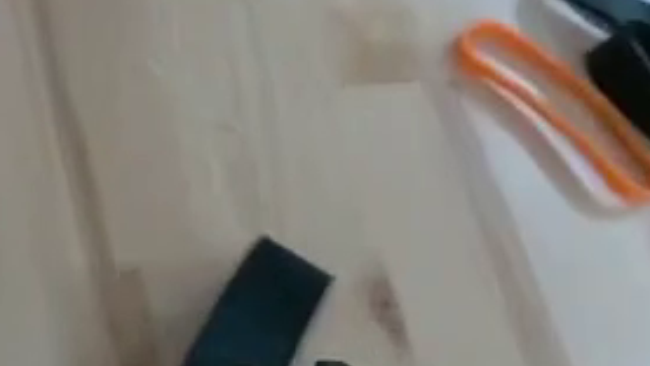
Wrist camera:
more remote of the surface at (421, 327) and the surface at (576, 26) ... The surface at (576, 26)
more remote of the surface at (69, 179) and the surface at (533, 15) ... The surface at (533, 15)
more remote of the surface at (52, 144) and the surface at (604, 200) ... The surface at (604, 200)
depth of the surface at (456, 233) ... 21.6 cm
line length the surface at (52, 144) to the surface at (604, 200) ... 16.2 cm
